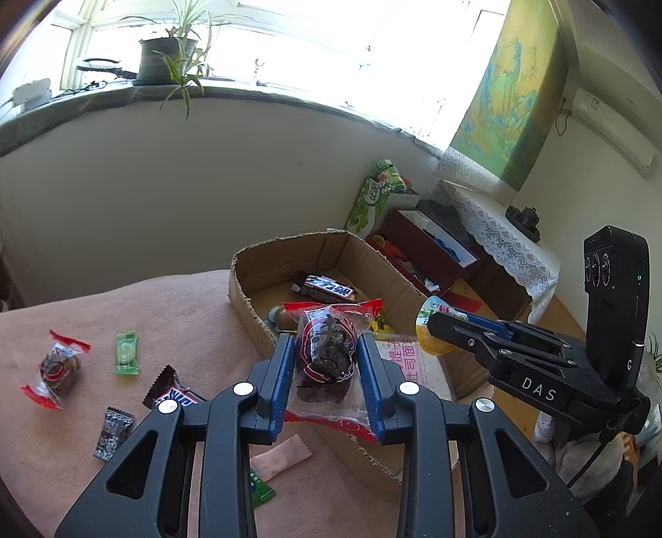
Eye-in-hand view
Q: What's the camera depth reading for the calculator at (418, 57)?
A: Calculator not found
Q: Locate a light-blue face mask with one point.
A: No light-blue face mask in view
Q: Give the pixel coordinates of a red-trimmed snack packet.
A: (327, 356)
